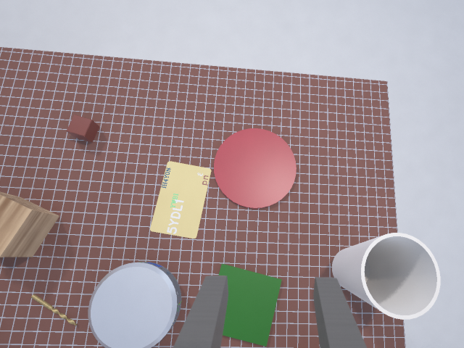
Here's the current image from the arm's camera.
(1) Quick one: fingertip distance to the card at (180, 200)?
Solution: Roughly 28.9 cm
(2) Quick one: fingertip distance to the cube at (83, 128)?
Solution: Roughly 34.7 cm
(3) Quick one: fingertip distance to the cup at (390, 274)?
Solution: Roughly 27.1 cm
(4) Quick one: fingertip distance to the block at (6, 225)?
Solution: Roughly 32.2 cm
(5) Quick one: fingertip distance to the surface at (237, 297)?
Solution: Roughly 26.9 cm
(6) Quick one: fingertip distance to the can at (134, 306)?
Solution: Roughly 26.2 cm
